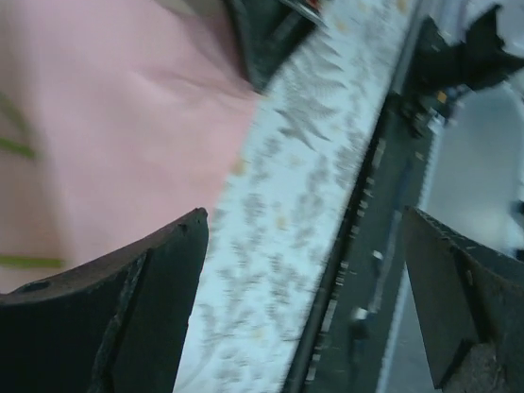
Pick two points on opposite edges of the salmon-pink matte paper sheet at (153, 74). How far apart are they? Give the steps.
Physical span ≈ 15.0 cm
Edges: (23, 108), (224, 56)
Span in the image = √((224 − 23)² + (108 − 56)²) = 208 px
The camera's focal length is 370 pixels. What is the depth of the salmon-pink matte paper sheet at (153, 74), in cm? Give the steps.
Depth = focal length × physical span ÷ span in the image = 370 × 15.0 ÷ 208 = 26.7 cm
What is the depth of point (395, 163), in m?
0.487
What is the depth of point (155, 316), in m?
0.098
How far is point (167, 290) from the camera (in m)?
0.106
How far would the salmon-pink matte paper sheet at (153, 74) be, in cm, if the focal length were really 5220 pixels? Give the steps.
Depth = focal length × physical span ÷ span in the image = 5220 × 15.0 ÷ 208 = 376.4 cm
